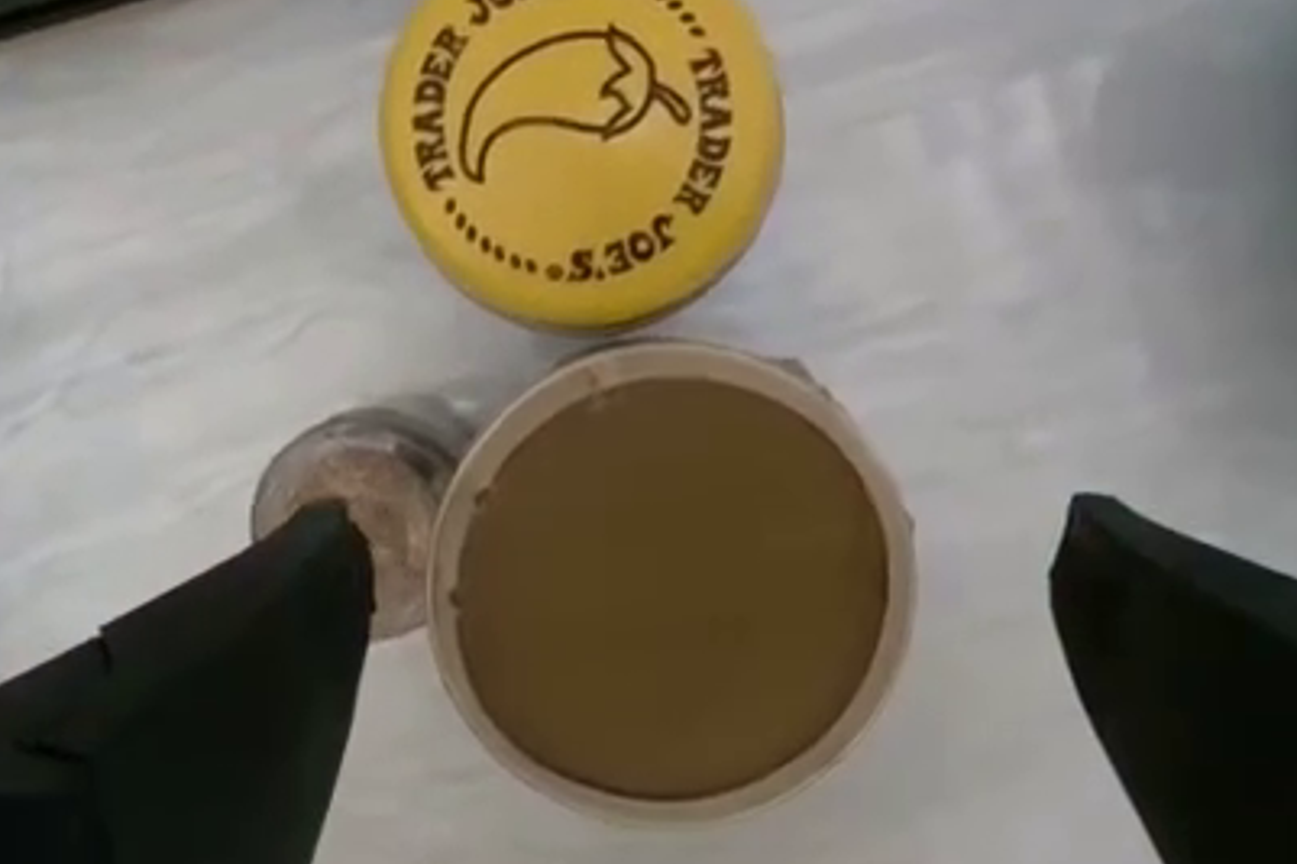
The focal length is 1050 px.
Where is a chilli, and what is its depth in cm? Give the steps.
Pixel: (580, 121)
Endpoints: (380, 124), (781, 124)
Size in pixels = 781 - 380 = 401 px
Actual size ≈ 4.8 cm
Depth = focal length · actual size / size in pixels = 1050 · 4.8 / 401 = 12.6 cm
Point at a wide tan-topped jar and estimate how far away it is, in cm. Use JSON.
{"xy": [667, 574], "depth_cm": 12.7}
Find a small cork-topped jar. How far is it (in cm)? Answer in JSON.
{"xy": [347, 474], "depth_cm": 17.8}
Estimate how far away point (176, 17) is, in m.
0.229
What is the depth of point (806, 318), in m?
0.235
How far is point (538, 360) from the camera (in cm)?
23.4
